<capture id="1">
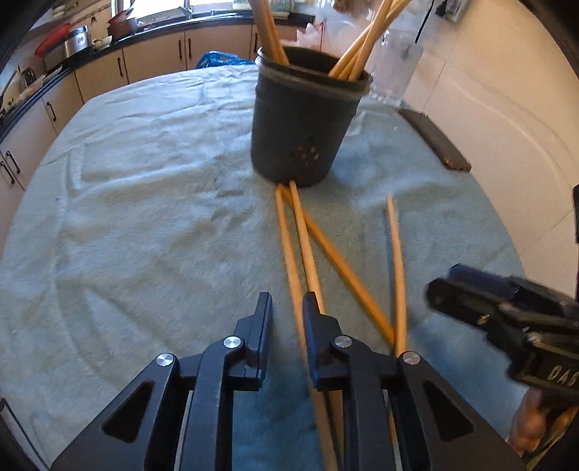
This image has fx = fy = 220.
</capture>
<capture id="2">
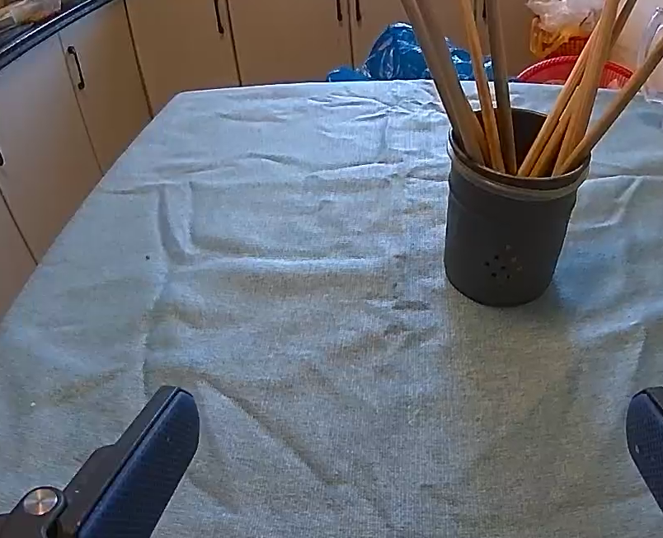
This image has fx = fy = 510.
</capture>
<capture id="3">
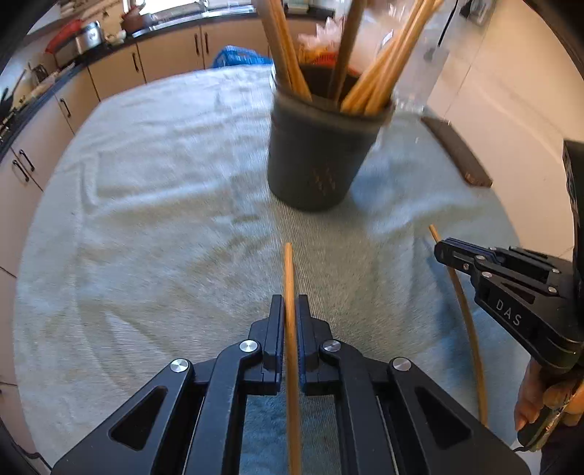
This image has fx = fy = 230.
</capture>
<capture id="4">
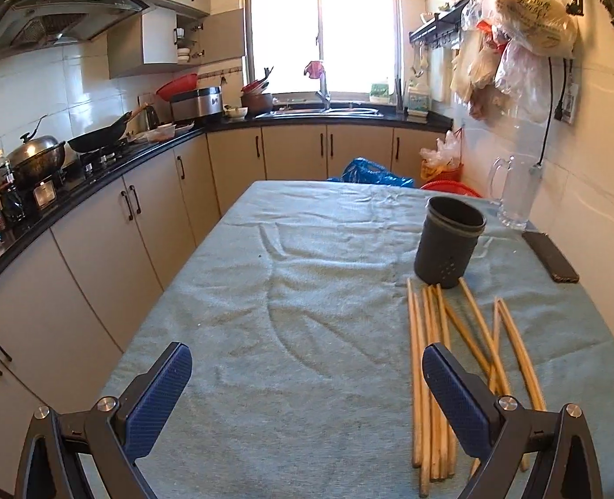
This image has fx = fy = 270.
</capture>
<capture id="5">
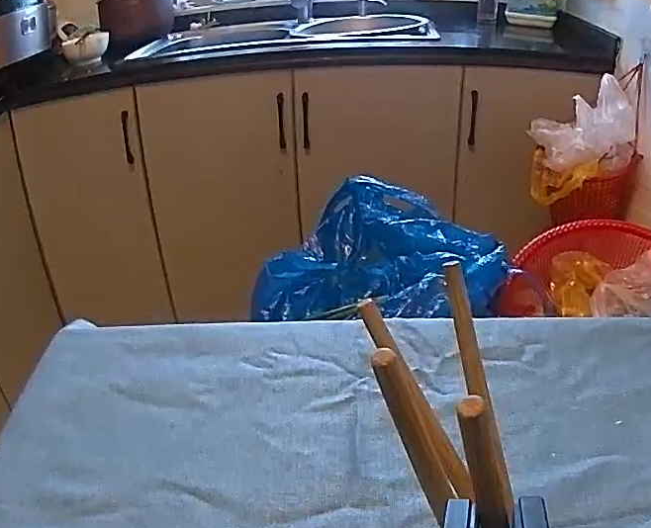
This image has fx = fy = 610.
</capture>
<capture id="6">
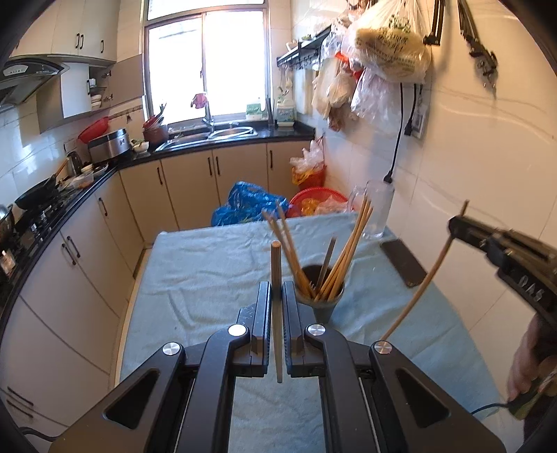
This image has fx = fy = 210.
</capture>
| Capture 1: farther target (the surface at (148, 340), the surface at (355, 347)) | the surface at (148, 340) |
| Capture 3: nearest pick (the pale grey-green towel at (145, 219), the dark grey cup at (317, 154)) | the dark grey cup |
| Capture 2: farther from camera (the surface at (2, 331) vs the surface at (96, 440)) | the surface at (2, 331) |
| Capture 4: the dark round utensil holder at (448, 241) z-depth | 29.5 centimeters |
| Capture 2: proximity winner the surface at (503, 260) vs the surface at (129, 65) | the surface at (503, 260) |
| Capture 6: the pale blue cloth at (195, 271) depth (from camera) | 47.3 centimeters |
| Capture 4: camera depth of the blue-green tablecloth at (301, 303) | 31.8 centimeters |
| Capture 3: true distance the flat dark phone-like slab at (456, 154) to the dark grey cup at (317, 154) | 29.5 centimeters |
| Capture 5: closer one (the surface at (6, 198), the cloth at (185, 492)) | the cloth at (185, 492) |
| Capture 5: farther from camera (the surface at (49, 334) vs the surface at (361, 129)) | the surface at (49, 334) |
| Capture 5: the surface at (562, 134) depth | 109.9 centimeters |
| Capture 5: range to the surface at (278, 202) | 144.0 centimeters |
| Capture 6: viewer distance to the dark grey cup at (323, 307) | 30.3 centimeters |
